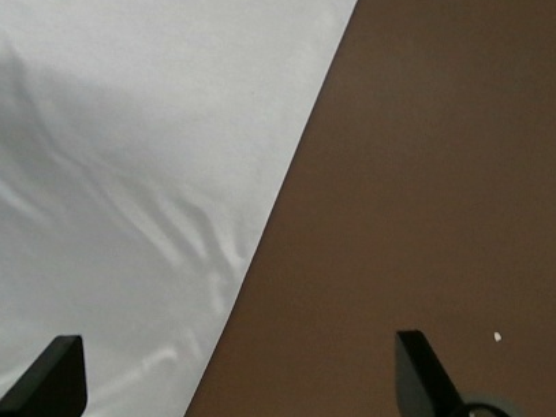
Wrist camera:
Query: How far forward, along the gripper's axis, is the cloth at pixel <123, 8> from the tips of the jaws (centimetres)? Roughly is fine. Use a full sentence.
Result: For the fingertips to be even with the cloth at pixel <123, 8>, the arm must advance 39 cm.
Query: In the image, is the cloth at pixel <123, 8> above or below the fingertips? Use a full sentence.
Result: The cloth at pixel <123, 8> appears above the fingertips in the image.
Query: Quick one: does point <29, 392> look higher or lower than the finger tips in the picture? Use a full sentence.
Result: Point <29, 392> is lower in the picture.
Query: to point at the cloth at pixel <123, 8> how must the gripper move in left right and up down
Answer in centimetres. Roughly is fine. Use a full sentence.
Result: You point straight at the cloth at pixel <123, 8> after moving 14 cm left and 16 cm up.
